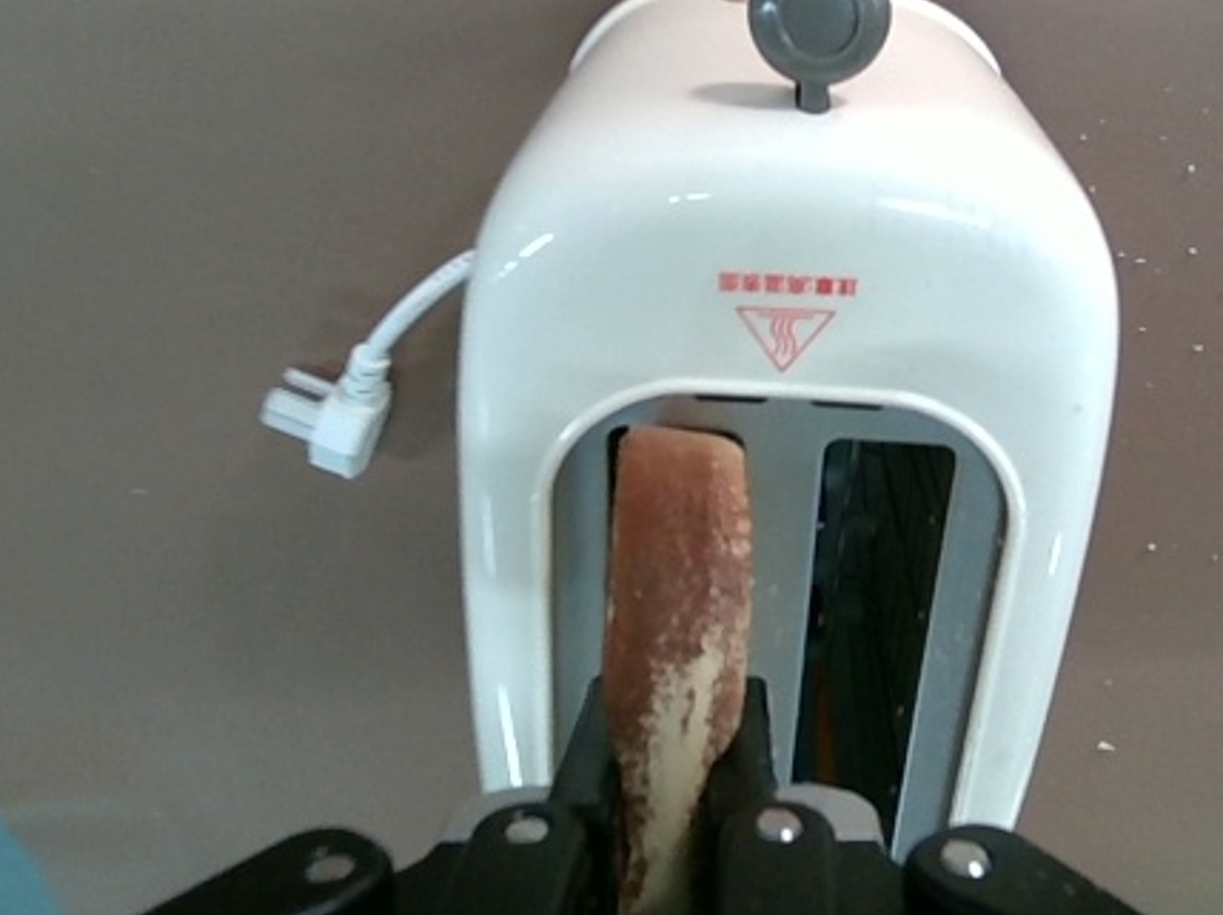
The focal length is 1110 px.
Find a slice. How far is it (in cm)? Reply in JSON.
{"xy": [677, 585], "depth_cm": 14.7}
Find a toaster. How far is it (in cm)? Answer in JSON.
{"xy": [793, 269], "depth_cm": 19.0}
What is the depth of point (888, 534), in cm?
22.4
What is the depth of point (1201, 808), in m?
0.47
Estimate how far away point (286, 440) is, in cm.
39.7
